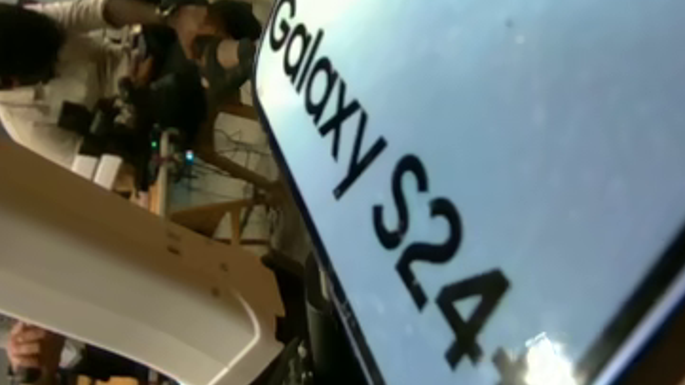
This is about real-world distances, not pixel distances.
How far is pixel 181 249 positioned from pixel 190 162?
1.522 metres

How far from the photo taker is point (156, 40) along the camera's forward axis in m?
1.769

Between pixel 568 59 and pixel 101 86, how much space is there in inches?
76.89

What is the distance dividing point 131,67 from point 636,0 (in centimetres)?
190.3

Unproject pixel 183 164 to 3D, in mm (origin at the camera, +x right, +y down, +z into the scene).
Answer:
(-450, -83, 1752)

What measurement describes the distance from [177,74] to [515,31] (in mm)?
1776

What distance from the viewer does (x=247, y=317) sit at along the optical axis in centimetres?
29.8

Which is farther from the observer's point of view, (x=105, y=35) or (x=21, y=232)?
(x=105, y=35)

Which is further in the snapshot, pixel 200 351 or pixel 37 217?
pixel 200 351

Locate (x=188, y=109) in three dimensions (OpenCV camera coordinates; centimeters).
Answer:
(-43.2, -23.8, 173.4)

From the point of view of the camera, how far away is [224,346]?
0.298 meters

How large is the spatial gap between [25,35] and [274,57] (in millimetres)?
1935

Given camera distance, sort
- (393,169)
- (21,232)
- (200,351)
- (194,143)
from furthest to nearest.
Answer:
1. (194,143)
2. (200,351)
3. (21,232)
4. (393,169)

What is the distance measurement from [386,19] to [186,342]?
25.9 centimetres

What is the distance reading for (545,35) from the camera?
4.1 centimetres

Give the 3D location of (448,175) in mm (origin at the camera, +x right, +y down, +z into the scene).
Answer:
(8, -1, 48)

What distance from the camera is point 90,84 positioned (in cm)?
182.4

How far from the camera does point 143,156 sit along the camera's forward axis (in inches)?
69.28

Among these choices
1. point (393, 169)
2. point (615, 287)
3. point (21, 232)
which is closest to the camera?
point (615, 287)

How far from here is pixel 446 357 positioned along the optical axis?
0.044 meters

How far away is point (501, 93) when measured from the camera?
4.4 cm

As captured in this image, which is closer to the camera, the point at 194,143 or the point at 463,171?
the point at 463,171

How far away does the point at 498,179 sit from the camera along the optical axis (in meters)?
0.043
